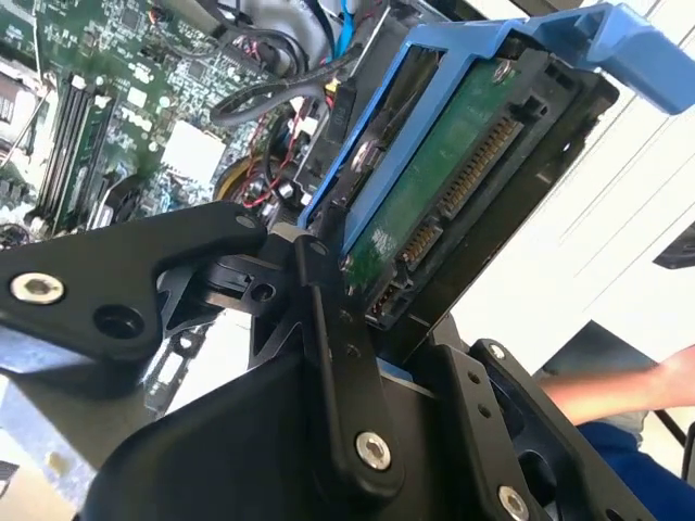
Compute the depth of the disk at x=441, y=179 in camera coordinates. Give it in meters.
0.099 m
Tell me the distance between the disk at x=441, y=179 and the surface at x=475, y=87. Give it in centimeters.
2.4 cm
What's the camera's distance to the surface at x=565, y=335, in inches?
19.6 in
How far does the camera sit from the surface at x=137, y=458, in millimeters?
53 mm
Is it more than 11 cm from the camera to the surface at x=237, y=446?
no
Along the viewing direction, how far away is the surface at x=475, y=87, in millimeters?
101 mm
